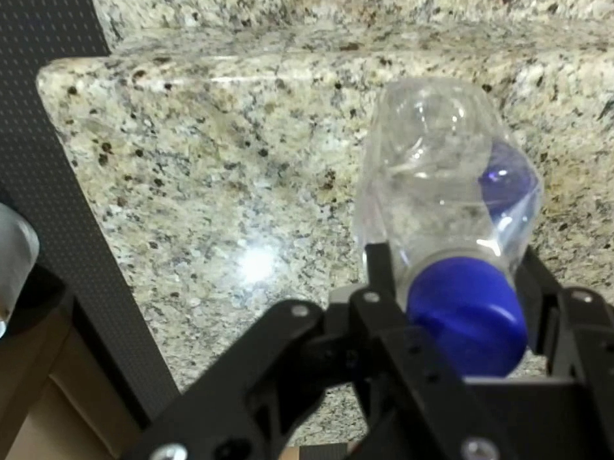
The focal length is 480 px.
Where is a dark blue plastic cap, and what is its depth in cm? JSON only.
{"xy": [464, 306], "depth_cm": 11.8}
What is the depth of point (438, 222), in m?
0.15
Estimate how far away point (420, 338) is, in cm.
10.0
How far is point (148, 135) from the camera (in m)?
0.31
